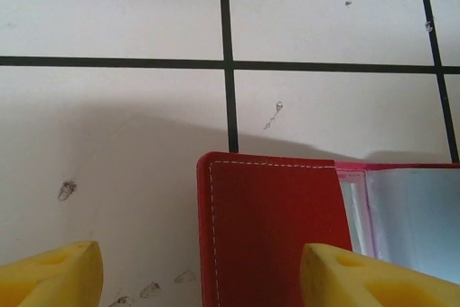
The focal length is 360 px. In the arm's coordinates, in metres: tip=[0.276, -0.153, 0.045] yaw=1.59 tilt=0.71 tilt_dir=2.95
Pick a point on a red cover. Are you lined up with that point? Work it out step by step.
Red cover: at (265, 206)
Going straight down, the gripper lands at: (198, 258)
Offset right in the picture ~ 0.022 m
Offset up in the picture ~ 0.014 m
Picture right, in the arm's axes = (cos(yaw), sin(yaw)) = (cos(1.59), sin(1.59)) = (-0.019, 1.000)
Picture up, in the arm's axes = (-sin(yaw), cos(yaw)) = (-1.000, -0.019)
Move = offset right * picture right + offset up * picture up = 0.022 * (-0.019, 1.000) + 0.014 * (-1.000, -0.019) = (-0.014, 0.022) m
Goal = tip + move = (0.276, -0.153) + (-0.014, 0.022) = (0.262, -0.131) m
Distance to move = sqrt((-0.014)**2 + 0.022**2) = 0.026 m
Lined up (within 0.02 m)? 0.026 >= 0.02, so no
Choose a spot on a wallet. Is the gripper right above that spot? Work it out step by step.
Wallet: at (411, 215)
Going straight down, the gripper lands at: (198, 258)
Offset right in the picture ~ 0.094 m
Offset up in the picture ~ 0.010 m
Picture right, in the arm's axes = (cos(yaw), sin(yaw)) = (cos(1.59), sin(1.59)) = (-0.019, 1.000)
Picture up, in the arm's axes = (-sin(yaw), cos(yaw)) = (-1.000, -0.019)
Move = offset right * picture right + offset up * picture up = 0.094 * (-0.019, 1.000) + 0.010 * (-1.000, -0.019) = (-0.012, 0.094) m
Goal = tip + move = (0.276, -0.153) + (-0.012, 0.094) = (0.264, -0.059) m
Distance to move = sqrt((-0.012)**2 + 0.094**2) = 0.095 m
Lined up (within 0.02 m)? 0.095 >= 0.02, so no
